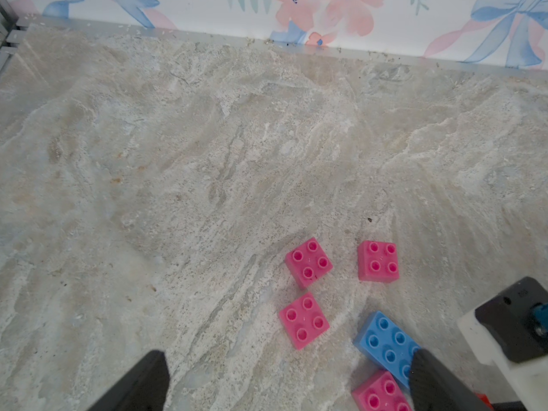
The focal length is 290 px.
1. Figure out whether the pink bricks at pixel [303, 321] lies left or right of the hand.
Right.
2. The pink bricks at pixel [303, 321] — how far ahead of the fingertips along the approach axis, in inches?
4.2 inches.
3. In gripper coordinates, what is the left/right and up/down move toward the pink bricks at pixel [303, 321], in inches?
0.4 inches right; 4.2 inches down.
